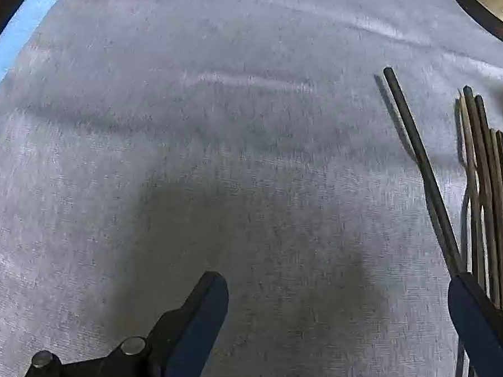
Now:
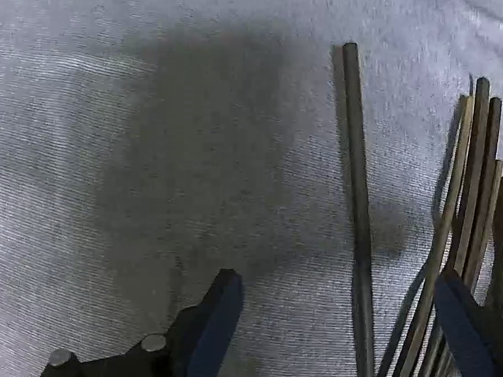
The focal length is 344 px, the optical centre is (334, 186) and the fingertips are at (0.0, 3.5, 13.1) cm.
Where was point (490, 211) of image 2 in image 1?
[495, 155]
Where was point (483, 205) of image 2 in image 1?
[490, 153]
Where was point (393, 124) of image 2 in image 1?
[421, 115]
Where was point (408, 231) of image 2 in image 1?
[449, 170]
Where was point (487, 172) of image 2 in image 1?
[486, 135]
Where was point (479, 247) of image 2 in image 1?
[496, 174]
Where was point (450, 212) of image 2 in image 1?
[471, 161]
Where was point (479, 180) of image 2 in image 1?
[482, 139]
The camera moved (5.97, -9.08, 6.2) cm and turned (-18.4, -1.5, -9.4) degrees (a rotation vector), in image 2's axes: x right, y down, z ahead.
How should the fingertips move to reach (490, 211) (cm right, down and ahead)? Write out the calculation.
Match in image 1: (495, 155)
Lens distortion: large, but it has little effect on this depth
Without the rotation = (495, 155) rotated by (18.4, 1.5, 9.4) degrees = (531, 67)
Parallax in y = 67 − 211 = -144 px
Pixels from centre = 67 − 186 = -119 px
Depth = (focal length × move down − pixels from centre × move ahead) / parallax = (344 × (-9.08) − (-119) × 6.2) / (-144) = (-3123.52 − (-737.8)) / (-144) = -2385.72 / (-144) = 16.6 cm
Right of the camera ≈ 8.1 cm
Down from the camera ≈ 1.3 cm
Offset = (right, down, depth) − fingertips = (8.1, 1.3, 16.6) − (0.0, 3.5, 13.1) = (8.1, -2.2, 3.5) cm
If I closed now, would that point be between the fingertips? no
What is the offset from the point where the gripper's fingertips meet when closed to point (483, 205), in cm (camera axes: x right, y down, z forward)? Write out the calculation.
Match in image 1: (490, 153)
Lens distortion: large, but it has little effect on this depth
Without the rotation = (490, 153) rotated by (18.4, 1.5, 9.4) degrees = (526, 63)
Parallax in y = 63 − 205 = -142 px
Pixels from centre = 63 − 186 = -123 px
Depth = (focal length × move down − pixels from centre × move ahead) / parallax = (344 × (-9.08) − (-123) × 6.2) / (-142) = (-3123.52 − (-762.6)) / (-142) = -2360.92 / (-142) = 16.6 cm
Right of the camera ≈ 7.7 cm
Down from the camera ≈ 1.0 cm
Offset = (right, down, depth) − fingertips = (7.7, 1.0, 16.6) − (0.0, 3.5, 13.1) = (7.7, -2.5, 3.5) cm
If I closed now, would that point be between the fingertips? no
